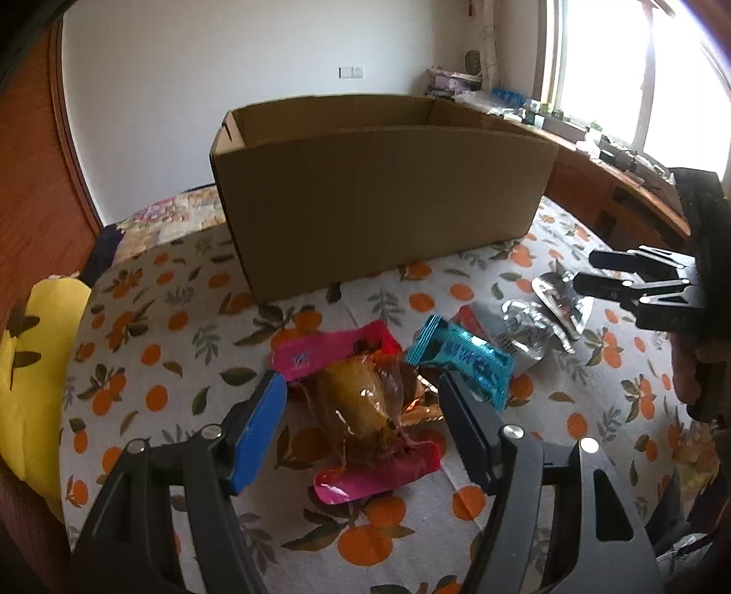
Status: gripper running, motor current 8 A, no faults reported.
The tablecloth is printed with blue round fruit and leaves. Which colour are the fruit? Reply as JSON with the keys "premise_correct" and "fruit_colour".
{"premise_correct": false, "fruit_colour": "orange"}
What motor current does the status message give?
8 A
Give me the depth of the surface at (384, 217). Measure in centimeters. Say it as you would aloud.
Nineteen centimetres.
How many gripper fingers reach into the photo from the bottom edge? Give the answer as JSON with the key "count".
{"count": 2}
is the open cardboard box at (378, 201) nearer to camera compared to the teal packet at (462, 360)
No.
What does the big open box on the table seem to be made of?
Brown cardboard
